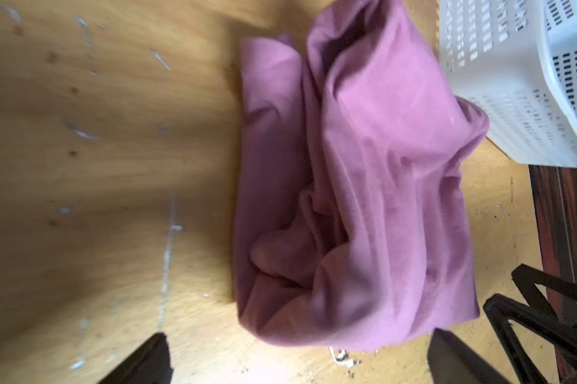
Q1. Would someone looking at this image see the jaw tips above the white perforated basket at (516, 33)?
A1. No.

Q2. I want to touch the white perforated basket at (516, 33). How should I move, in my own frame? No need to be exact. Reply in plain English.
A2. 19 cm to the right, 10 cm up and 20 cm forward to reach the white perforated basket at (516, 33).

